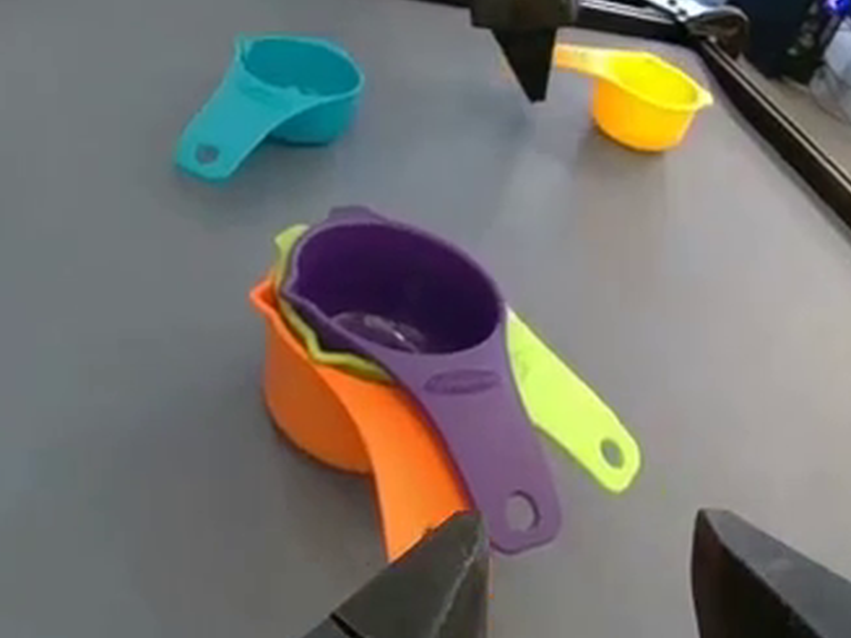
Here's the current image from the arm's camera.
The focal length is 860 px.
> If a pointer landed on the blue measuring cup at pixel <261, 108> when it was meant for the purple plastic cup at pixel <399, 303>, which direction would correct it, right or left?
Right.
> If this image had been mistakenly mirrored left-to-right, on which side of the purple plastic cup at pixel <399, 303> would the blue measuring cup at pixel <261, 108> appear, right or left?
Right.
